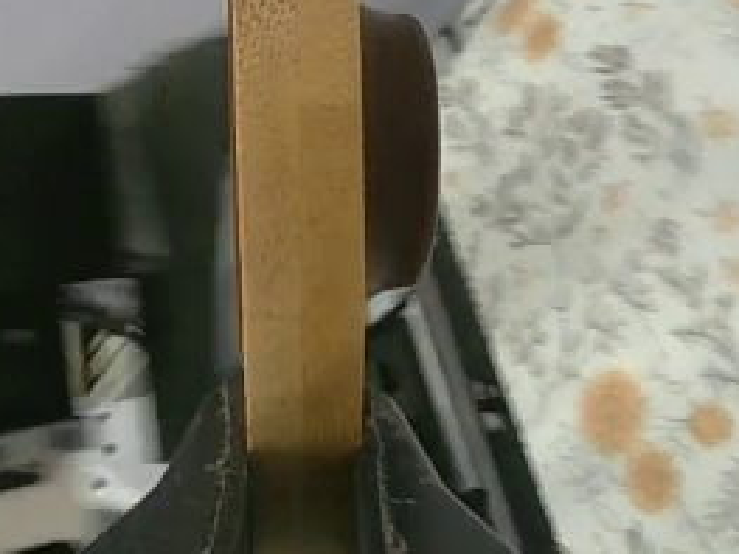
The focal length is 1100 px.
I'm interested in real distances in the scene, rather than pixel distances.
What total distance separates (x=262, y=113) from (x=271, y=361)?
0.97 inches

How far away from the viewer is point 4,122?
0.273 m

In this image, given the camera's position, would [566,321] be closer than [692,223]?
No

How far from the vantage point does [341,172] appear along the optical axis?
0.351 ft

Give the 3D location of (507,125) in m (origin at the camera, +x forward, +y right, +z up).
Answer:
(0.634, 0.078, 0.087)

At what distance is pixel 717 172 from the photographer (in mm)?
512

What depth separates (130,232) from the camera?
281mm

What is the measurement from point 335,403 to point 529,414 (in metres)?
0.470

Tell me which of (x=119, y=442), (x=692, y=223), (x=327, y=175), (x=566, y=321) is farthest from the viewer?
(x=566, y=321)

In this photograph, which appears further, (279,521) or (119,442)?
(119,442)

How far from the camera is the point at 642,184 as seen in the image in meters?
0.546

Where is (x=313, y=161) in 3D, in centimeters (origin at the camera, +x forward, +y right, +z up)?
(10.6, -0.6, 1.1)

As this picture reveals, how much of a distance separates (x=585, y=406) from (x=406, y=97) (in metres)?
0.429

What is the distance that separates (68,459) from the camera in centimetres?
28.3

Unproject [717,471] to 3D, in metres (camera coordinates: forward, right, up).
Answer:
(0.478, 0.148, -0.083)

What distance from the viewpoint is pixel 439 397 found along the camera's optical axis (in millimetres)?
630

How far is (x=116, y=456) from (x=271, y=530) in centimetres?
19.4

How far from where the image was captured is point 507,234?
2.013 feet

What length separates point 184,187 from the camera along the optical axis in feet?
0.860

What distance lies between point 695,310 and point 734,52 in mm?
122

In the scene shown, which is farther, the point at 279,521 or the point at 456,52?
the point at 456,52

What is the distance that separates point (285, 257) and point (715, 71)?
18.08 inches

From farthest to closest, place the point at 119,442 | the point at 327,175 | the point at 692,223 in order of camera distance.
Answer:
1. the point at 692,223
2. the point at 119,442
3. the point at 327,175
